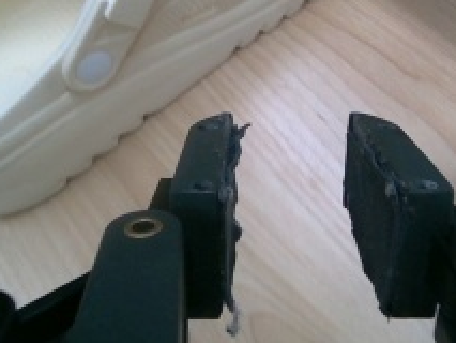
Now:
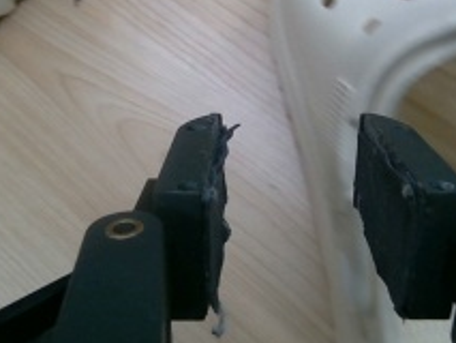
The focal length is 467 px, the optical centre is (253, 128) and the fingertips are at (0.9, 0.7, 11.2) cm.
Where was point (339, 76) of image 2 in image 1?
out of view
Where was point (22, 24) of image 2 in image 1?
[144, 143]
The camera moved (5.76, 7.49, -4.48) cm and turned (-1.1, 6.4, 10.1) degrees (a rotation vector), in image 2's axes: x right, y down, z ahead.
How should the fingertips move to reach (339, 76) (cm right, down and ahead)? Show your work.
Match in image 1: out of view, so can't triangulate
Depth by eye ≈ 16.0 cm
Right of the camera = (x − centre x) × depth ÷ focal length = (339 − 253) × 16.0 ÷ 467 = 2.9 cm
Down from the camera = (y − centre y) × depth ÷ focal length = (76 − 128) × 16.0 ÷ 467 = -1.8 cm
Offset = (right, down, depth) − fingertips = (2.9, -1.8, 16.0) − (0.9, 0.7, 11.2) = (2.0, -2.5, 4.8) cm
Between the fingers? no
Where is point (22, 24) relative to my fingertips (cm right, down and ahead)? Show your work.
Match in image 1: (144, 143)
Lens distortion: small
With the camera's turn undone = (144, 143) rotated by (1.1, -6.4, -10.1) degrees = (91, 159)
Shift in y = 159 − 24 = 135 px
Pixels from centre = 159 − 128 = 31 px
Depth = (focal length × move down − pixels from centre × move ahead) ÷ shift = (467 × 7.49 − 31 × (-4.48)) ÷ 135 = (3497.83 − (-138.88)) ÷ 135 = 3636.71 ÷ 135 = 26.9 cm
Right of the camera = (x − centre x) × depth ÷ focal length = (22 − 253) × 26.9 ÷ 467 = -13.3 cm
Down from the camera = (y − centre y) × depth ÷ focal length = (24 − 128) × 26.9 ÷ 467 = -6.0 cm
Offset = (right, down, depth) − fingertips = (-13.3, -6.0, 26.9) − (0.9, 0.7, 11.2) = (-14.2, -6.7, 15.7) cm
Between the fingers? no
